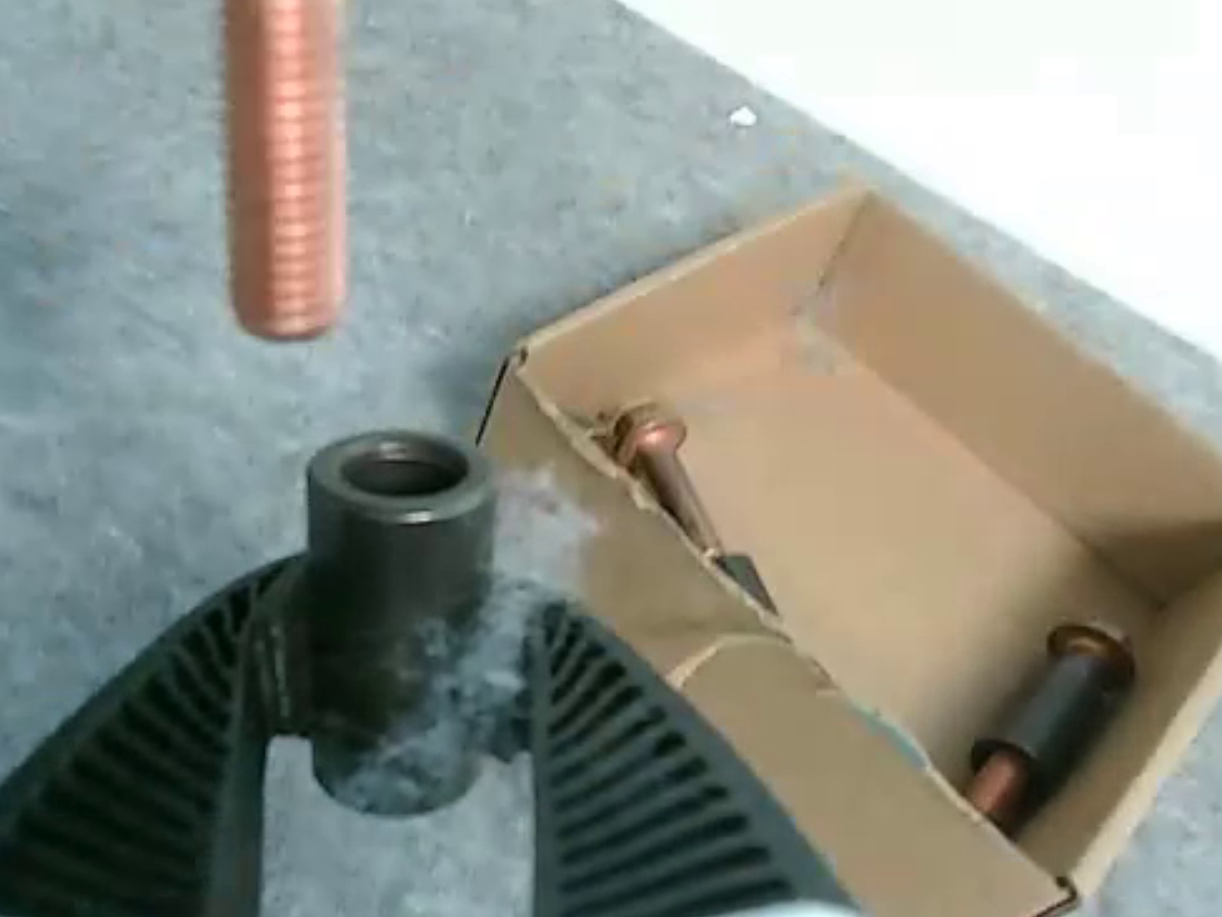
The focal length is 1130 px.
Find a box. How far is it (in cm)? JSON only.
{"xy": [940, 482], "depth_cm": 33.9}
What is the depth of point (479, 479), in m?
0.103
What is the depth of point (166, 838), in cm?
8.5
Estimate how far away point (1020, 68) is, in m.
0.427
